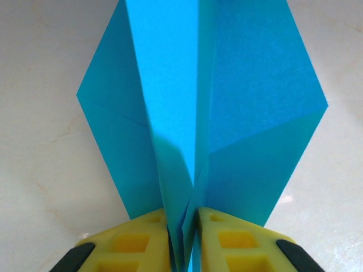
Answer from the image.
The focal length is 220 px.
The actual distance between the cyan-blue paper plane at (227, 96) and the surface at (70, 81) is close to 67 mm.
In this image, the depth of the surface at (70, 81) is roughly 94 mm.
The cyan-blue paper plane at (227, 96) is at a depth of 94 mm.
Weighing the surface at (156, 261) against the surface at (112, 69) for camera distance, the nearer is the surface at (156, 261).
